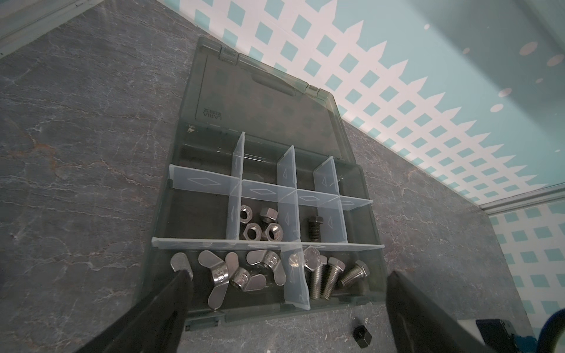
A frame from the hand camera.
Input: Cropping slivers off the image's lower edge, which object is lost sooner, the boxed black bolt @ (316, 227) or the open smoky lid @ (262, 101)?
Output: the boxed black bolt
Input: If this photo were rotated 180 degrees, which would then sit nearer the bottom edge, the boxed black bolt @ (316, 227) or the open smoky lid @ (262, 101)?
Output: the open smoky lid
